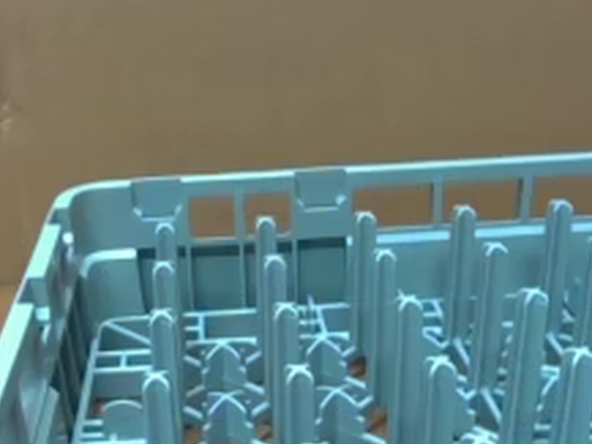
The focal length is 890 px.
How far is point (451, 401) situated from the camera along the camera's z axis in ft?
1.115

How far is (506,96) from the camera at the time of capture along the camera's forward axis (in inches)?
24.00

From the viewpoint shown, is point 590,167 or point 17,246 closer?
point 590,167

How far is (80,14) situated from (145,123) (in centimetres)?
8.0

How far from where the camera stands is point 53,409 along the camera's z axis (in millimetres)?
371

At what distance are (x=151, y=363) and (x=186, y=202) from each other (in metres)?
0.095

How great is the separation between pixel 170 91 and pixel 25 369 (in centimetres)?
29.3

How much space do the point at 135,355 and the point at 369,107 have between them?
23.7 centimetres

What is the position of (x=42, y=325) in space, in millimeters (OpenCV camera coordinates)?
(-112, 45, 378)

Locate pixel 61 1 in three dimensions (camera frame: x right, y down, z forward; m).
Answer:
(-0.149, -0.139, 0.563)

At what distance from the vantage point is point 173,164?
60.6 centimetres

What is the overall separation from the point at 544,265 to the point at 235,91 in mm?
237

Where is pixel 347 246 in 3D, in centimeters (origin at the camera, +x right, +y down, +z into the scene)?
(2.8, 1.5, 51.3)

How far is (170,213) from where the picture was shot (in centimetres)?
50.4

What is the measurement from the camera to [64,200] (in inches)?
19.23

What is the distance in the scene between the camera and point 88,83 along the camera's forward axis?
1.909 feet

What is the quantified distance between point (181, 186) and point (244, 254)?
0.053m

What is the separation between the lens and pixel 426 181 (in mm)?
500

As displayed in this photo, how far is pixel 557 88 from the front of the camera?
61.0cm
